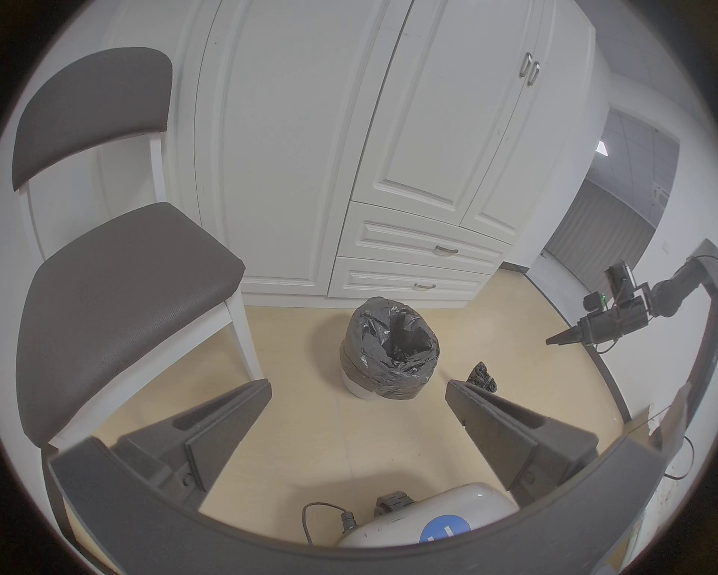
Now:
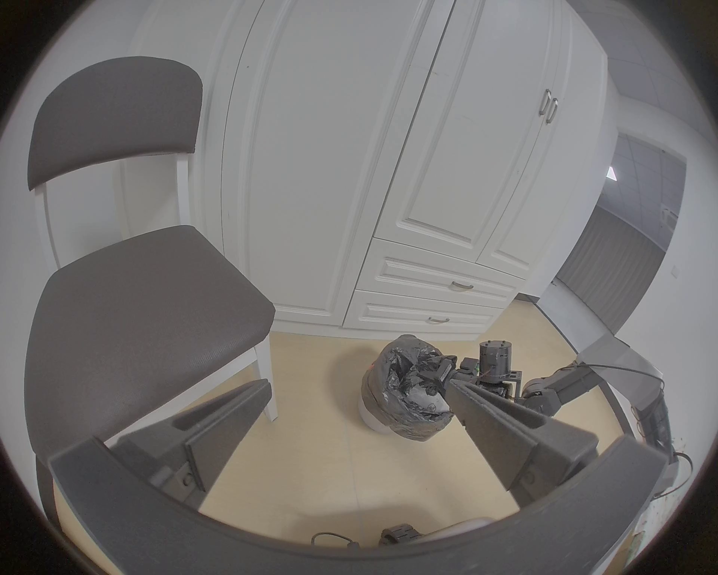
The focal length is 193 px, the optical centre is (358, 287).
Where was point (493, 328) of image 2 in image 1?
[481, 295]
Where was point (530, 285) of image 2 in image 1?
[518, 252]
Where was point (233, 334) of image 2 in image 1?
[201, 289]
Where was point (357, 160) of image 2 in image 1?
[328, 122]
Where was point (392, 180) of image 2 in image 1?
[366, 141]
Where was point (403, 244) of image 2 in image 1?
[382, 207]
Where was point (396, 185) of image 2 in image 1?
[370, 146]
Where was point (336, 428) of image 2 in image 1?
[326, 397]
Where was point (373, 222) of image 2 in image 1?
[350, 185]
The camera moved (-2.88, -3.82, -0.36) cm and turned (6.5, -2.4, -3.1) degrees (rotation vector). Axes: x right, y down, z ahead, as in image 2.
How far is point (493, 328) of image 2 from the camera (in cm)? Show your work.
In image 1: (481, 295)
Lens distortion: too large to triangulate
Estimated depth ≈ 115.9 cm
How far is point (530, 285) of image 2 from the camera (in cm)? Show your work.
In image 1: (518, 252)
Lens distortion: too large to triangulate
Estimated depth ≈ 166.3 cm
